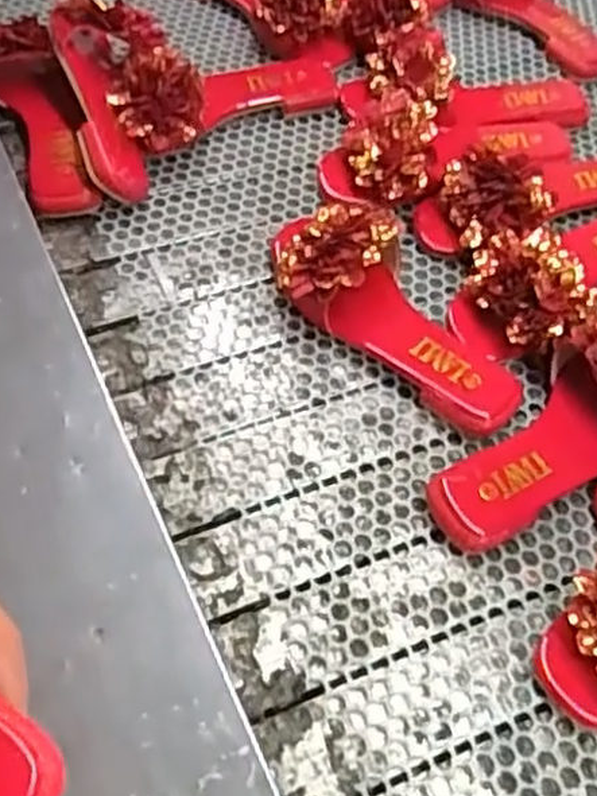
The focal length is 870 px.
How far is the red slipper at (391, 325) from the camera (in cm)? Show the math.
Edge pixels: (319, 207), (491, 433)
Actual size parallel to the image plane: about 22.9 cm
Apparent size = sqrt((491 - 319)^2 + (433 - 207)^2) = 284 px
Distance from the camera = focal length * actual size / apparent size = 870 * 22.9 / 284 = 70.2 cm
